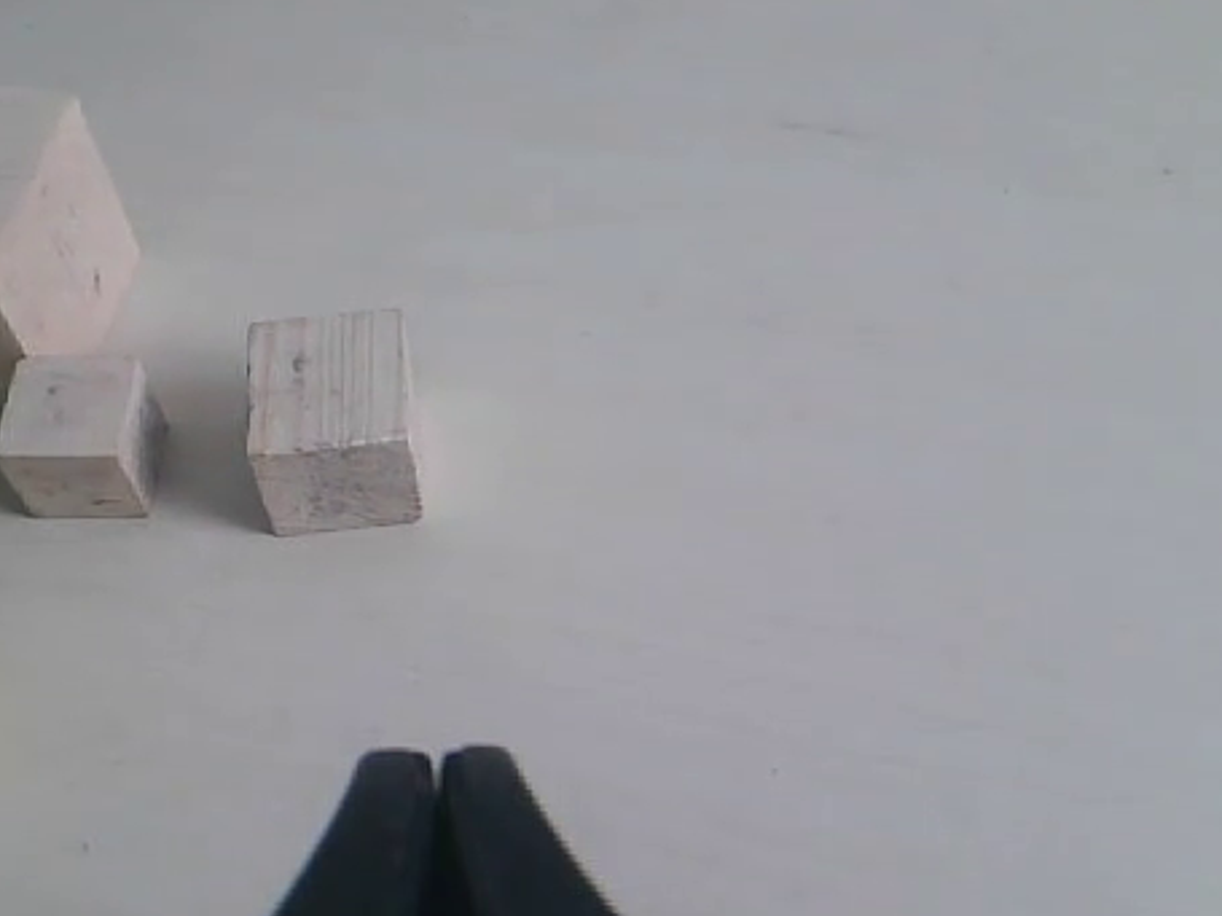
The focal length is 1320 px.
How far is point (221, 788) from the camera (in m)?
0.387
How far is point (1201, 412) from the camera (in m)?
0.416
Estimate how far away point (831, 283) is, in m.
0.458
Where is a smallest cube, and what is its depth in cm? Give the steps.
Pixel: (81, 436)
Opposite edges: (80, 355), (80, 517)
Size in pixels = 517 − 355 = 162 px
Physical size ≈ 5.3 cm
Depth = focal length × physical size / size in pixels = 1320 × 5.3 / 162 = 43.2 cm
